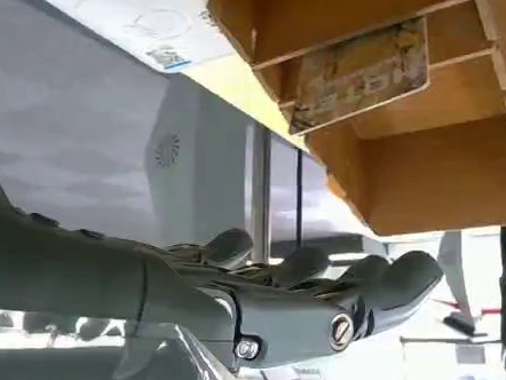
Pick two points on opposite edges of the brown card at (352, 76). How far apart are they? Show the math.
Actual size ≈ 5.5 cm
Endpoints: (290, 98), (427, 52)
Apparent size = √((427 − 290)² + (98 − 52)²) = 145 px
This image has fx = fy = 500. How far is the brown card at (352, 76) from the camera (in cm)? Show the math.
Depth = focal length × actual size / apparent size = 500 × 5.5 / 145 = 19.0 cm
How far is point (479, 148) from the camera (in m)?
0.269
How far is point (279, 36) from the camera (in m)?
0.209
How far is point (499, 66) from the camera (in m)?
0.189
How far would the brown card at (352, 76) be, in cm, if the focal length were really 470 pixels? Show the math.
Depth = focal length × actual size / apparent size = 470 × 5.5 / 145 = 17.8 cm
